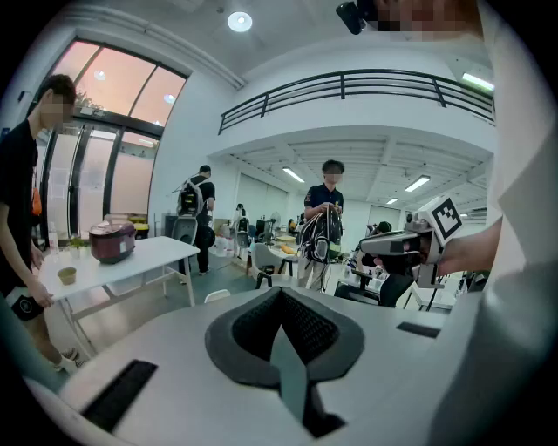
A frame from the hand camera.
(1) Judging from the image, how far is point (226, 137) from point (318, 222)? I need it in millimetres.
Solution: 2903
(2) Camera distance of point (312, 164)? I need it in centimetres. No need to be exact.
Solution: 330
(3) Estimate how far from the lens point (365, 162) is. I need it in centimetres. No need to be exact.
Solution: 230
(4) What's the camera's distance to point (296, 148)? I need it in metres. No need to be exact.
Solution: 2.58
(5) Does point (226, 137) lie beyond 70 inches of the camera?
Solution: yes
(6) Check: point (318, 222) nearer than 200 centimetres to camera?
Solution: yes
